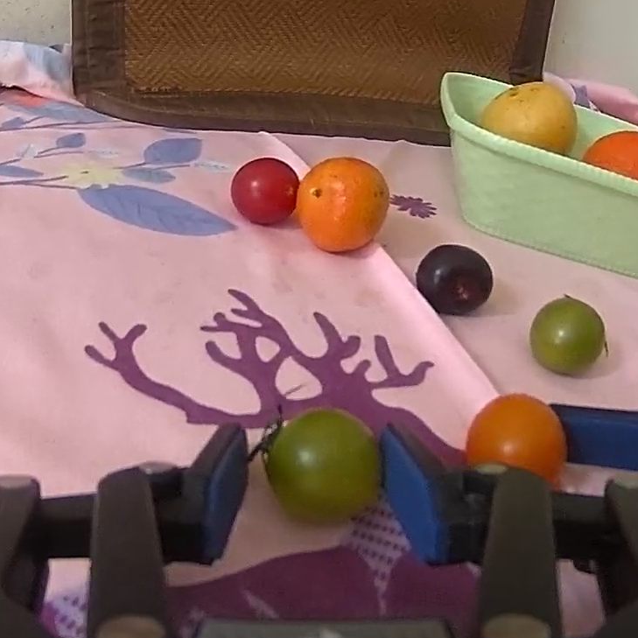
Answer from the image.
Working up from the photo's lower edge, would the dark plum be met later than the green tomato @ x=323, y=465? yes
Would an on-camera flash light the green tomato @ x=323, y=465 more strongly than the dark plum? yes
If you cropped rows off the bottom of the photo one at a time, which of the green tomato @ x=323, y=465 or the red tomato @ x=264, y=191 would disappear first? the green tomato
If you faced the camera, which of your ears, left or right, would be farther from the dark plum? right
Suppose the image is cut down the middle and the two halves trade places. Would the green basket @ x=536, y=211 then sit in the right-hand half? no
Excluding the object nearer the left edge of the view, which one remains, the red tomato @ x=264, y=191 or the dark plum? the dark plum
